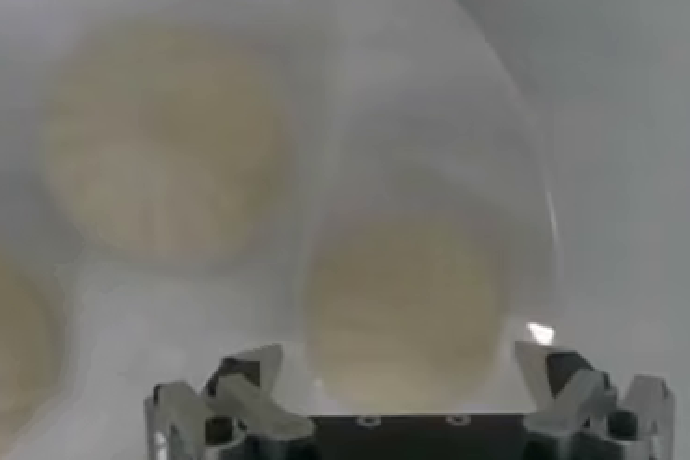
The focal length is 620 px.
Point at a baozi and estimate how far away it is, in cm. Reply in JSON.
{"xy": [404, 302], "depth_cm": 24.9}
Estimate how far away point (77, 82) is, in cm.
21.1
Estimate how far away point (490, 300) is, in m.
0.260
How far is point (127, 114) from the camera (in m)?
0.215
